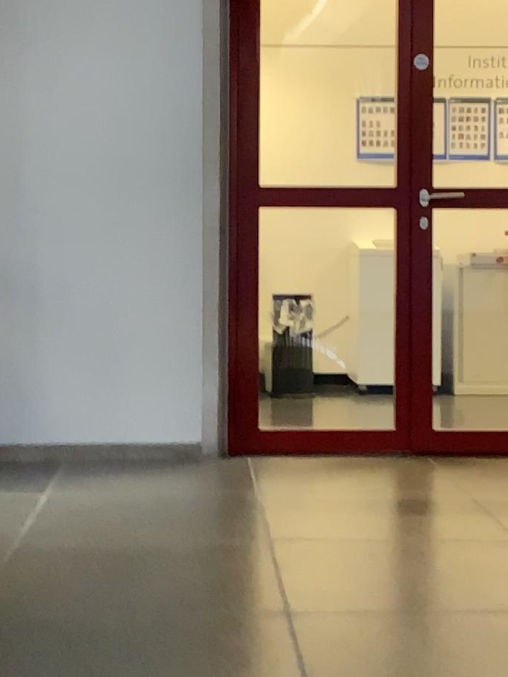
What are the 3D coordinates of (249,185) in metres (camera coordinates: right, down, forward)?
(-0.02, -0.62, 4.78)

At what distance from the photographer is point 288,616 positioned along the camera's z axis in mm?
2707

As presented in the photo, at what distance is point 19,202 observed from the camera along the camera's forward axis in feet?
15.3

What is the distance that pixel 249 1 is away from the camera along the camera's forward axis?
4.72 m

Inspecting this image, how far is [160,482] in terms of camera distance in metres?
4.33

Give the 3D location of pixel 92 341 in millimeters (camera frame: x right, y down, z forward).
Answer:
(-641, 13, 4724)

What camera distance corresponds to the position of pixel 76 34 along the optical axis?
4.63 m

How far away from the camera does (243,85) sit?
4717mm

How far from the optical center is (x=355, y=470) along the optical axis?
4.57 m

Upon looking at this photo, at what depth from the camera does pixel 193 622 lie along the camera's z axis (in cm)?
266

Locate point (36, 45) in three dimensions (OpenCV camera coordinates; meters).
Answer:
(-0.87, -1.16, 4.64)

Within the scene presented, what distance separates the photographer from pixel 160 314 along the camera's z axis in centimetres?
473
